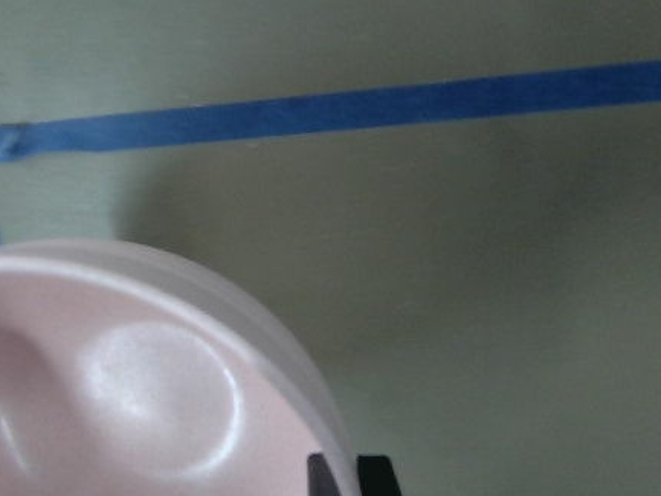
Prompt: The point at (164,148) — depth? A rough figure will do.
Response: Approx. 20cm

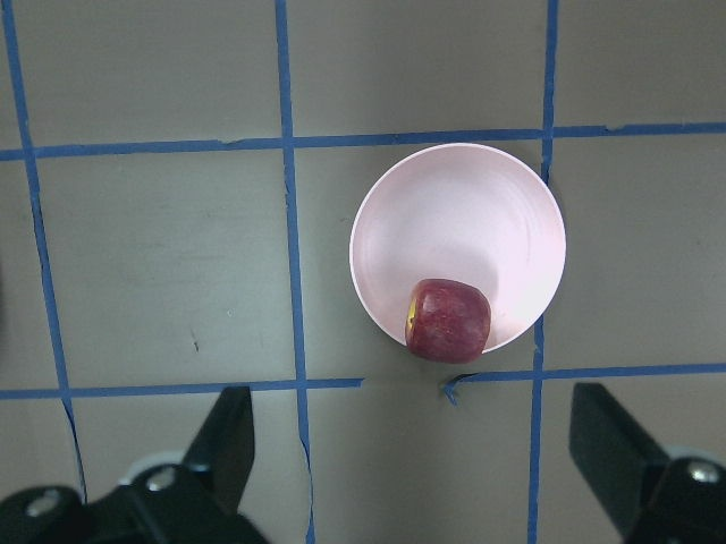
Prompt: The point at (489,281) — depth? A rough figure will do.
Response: Approx. 51cm

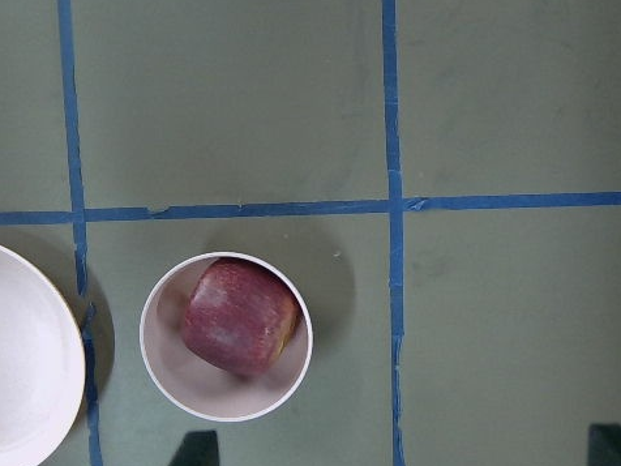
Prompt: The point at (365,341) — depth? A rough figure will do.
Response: Approx. 47cm

